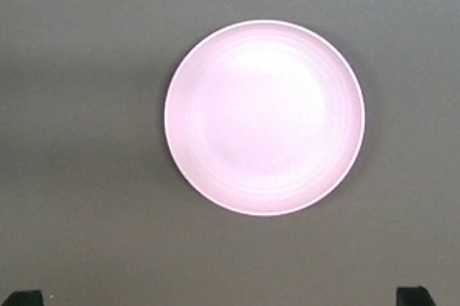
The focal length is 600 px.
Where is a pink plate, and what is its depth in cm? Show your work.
Pixel: (265, 119)
Edge pixels: (163, 118), (365, 118)
Size in the image = 365 - 163 = 202 px
Physical size ≈ 19.8 cm
Distance from the camera = focal length * physical size / size in the image = 600 * 19.8 / 202 = 58.8 cm
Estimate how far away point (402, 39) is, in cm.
59.1
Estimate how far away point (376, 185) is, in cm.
61.5
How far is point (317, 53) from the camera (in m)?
0.580
